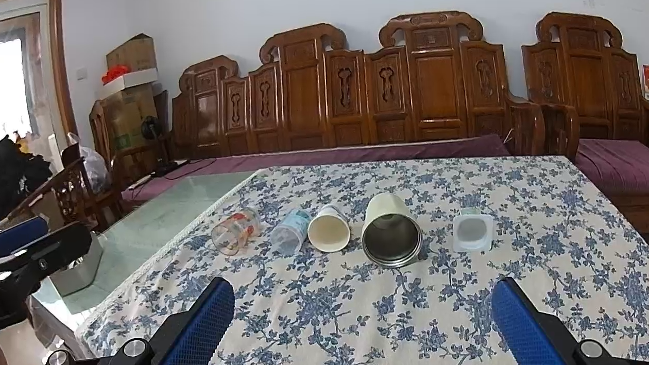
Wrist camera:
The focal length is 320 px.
Input: Check this for me: is the pale blue cup seen at <291, 233> narrower than 8.5 cm? Reply YES or NO.
Output: YES
Input: For the white paper cup seen at <328, 232> to end up at the small pale green square cup seen at <472, 231>, does it shift right or left?
Output: right
Input: Hey, the place where the small pale green square cup seen at <472, 231> is: how would the pale blue cup seen at <291, 233> have to move to get there, in the camera's left/right, up/down and forward/back? In centimeters, please. A rough figure will do. Use signs: + is right and up and forward.
Output: (+30, +1, -6)
